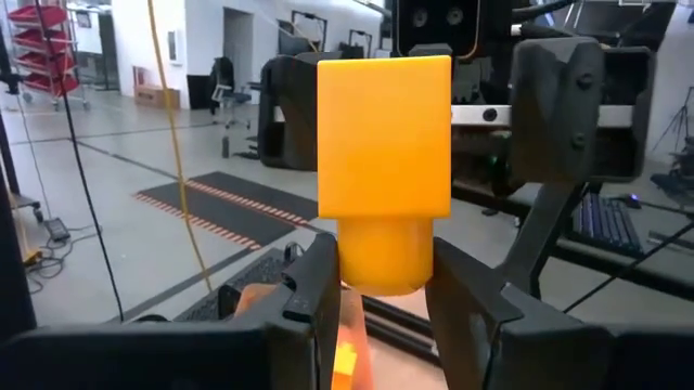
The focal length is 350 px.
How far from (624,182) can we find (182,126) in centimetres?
592.9

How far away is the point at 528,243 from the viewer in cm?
47.2

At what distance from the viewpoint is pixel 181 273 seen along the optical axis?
2085mm

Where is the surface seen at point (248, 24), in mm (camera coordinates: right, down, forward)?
(-1557, -2686, 5378)

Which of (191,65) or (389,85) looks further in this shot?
(191,65)

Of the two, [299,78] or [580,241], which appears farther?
[580,241]

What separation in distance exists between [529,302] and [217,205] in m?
3.19

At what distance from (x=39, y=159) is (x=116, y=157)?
66.7 centimetres

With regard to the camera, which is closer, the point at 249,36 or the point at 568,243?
the point at 568,243

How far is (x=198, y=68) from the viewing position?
224.11 inches

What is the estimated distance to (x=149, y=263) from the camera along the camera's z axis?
83.97 inches

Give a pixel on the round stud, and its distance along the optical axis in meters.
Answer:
[378, 260], 0.084 meters

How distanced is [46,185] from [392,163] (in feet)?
12.97

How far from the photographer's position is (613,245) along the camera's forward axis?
807 millimetres

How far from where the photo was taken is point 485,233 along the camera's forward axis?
9.662ft

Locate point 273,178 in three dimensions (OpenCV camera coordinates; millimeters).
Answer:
(-836, -223, 3866)

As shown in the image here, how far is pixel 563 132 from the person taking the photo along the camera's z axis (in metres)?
0.14

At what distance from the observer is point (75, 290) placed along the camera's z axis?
6.006 feet
